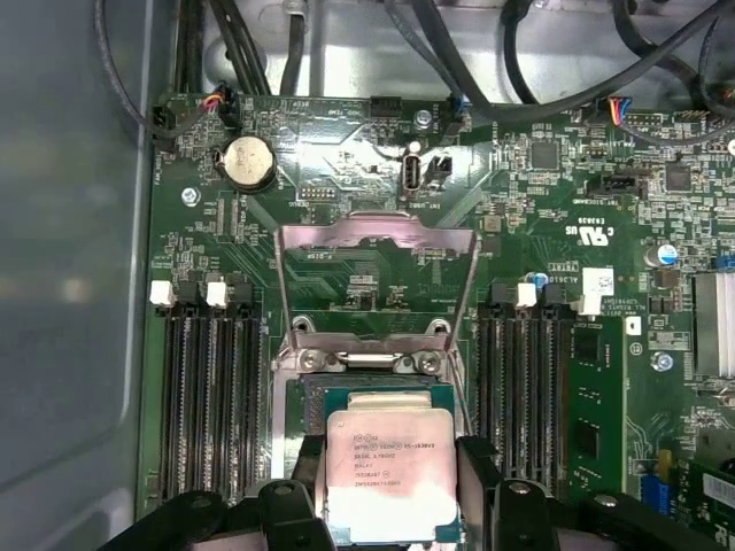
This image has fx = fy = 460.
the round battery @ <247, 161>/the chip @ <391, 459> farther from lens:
the round battery
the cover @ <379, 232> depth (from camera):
18.6 centimetres
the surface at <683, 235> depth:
19.0 centimetres
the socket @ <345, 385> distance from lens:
16.1 centimetres
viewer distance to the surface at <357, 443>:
15.5 centimetres
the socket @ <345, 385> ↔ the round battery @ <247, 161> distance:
9.5 centimetres
